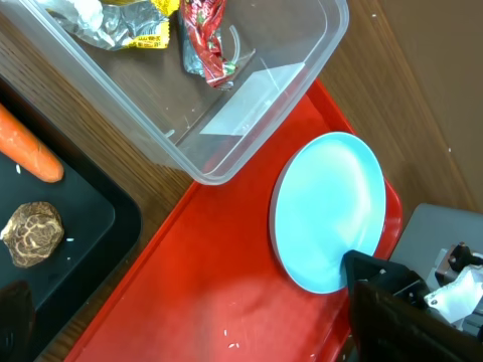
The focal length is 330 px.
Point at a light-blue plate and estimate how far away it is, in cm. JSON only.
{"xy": [328, 199], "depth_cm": 39.2}
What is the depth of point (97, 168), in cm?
22.9
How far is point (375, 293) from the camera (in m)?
0.083
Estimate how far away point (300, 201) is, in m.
0.370
